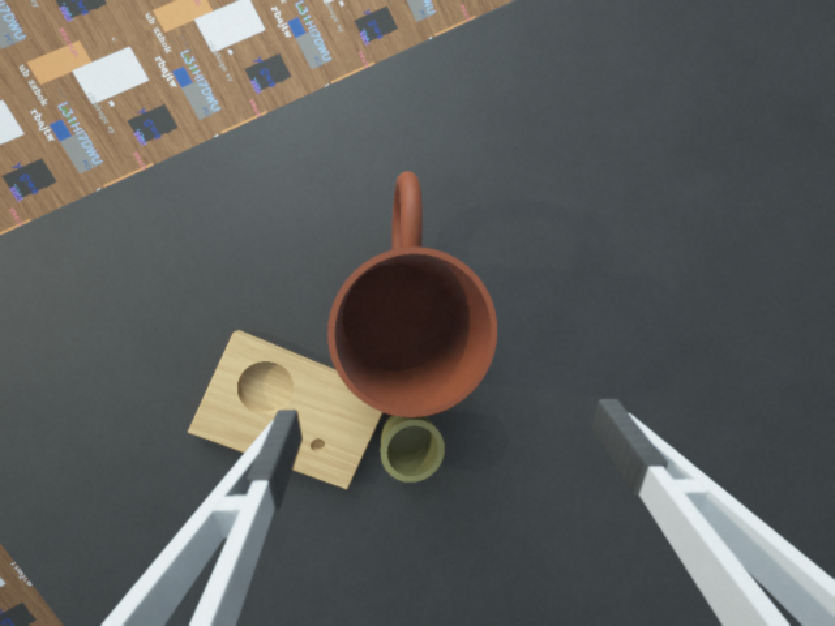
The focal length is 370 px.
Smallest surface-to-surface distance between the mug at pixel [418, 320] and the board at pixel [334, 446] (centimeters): 0.9
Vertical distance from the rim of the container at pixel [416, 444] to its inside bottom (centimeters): 2.3
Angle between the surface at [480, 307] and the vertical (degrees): 1
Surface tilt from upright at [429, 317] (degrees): 90
